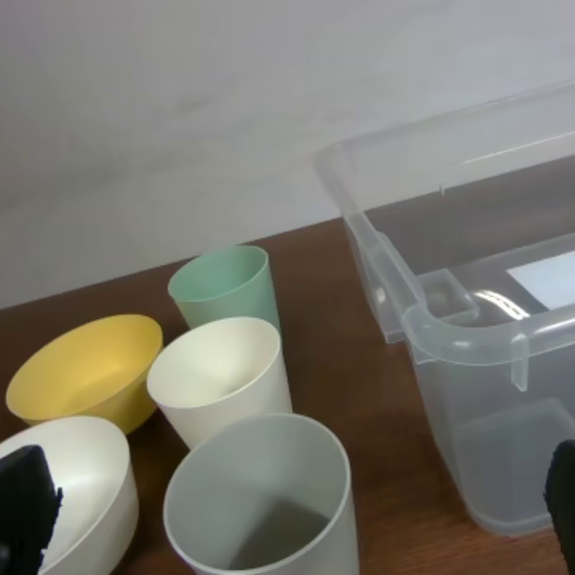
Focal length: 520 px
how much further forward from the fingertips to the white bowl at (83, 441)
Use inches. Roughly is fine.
7 inches

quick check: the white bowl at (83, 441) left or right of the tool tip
left

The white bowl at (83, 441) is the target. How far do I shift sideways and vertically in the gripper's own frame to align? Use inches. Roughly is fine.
left by 6 inches; down by 6 inches

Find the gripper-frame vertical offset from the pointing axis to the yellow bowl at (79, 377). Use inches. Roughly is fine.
down by 7 inches

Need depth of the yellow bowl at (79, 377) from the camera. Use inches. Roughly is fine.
17 inches

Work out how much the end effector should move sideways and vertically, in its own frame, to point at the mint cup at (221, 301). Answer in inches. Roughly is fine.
left by 2 inches; down by 3 inches

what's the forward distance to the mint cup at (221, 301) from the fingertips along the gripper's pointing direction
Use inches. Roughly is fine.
9 inches

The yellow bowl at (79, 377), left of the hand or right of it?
left

